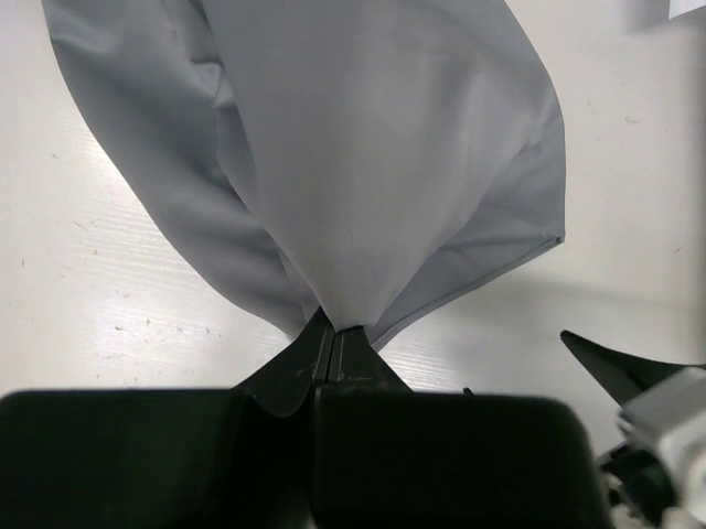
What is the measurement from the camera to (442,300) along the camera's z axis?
41.3 cm

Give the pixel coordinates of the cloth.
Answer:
(364, 144)

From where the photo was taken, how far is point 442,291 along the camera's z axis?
41.2cm

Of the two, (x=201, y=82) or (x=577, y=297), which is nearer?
(x=201, y=82)

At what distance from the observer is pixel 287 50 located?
0.307 metres

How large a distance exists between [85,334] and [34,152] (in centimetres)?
15.3

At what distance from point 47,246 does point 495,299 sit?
403 mm

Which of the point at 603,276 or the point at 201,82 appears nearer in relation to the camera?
the point at 201,82

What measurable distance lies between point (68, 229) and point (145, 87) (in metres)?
0.133

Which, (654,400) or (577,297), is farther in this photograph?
(577,297)

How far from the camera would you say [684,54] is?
40.5 cm

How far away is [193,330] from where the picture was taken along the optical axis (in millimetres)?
387

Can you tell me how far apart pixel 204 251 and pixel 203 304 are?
5.1cm

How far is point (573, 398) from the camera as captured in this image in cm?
47.2

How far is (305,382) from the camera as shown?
83mm

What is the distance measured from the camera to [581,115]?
402 millimetres

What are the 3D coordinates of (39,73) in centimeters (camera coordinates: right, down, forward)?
(-23.7, -14.8, 32.4)

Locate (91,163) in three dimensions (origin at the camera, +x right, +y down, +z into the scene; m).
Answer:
(-0.210, -0.084, 0.343)
